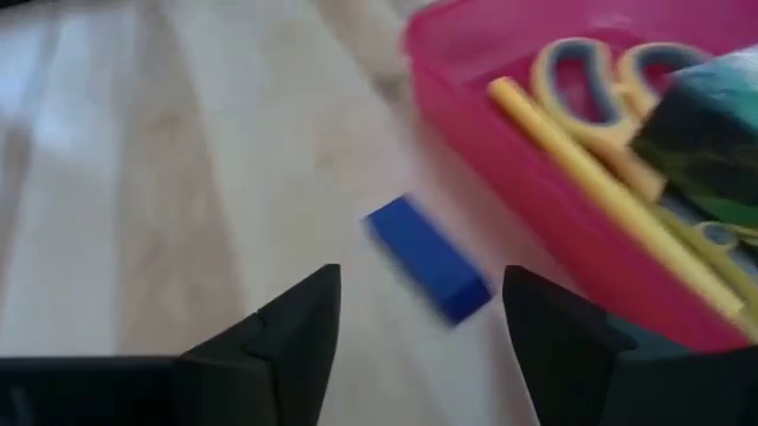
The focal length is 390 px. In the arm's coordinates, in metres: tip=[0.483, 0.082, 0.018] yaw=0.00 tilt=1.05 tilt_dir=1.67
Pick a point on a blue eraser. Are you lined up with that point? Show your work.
Blue eraser: at (428, 257)
Spot straight below the gripper: (427, 318)
Offset right in the image ~ 0.002 m
Offset up in the image ~ 0.022 m
Image right, in the arm's axes = (cos(yaw), sin(yaw)) = (cos(0.00), sin(0.00)) = (1.000, 0.000)
Image up, in the arm's axes = (-sin(yaw), cos(yaw)) = (0.000, 1.000)
Move = offset right * image right + offset up * image up = 0.002 * (1.000, 0.000) + 0.022 * (0.000, 1.000) = (0.002, 0.022) m
New position = tip + move = (0.483, 0.082) + (0.002, 0.022) = (0.485, 0.104) m
Length of the move = sqrt(0.002**2 + 0.022**2) = 0.022 m
Lined up (within 0.02 m)? 0.022 >= 0.02, so no
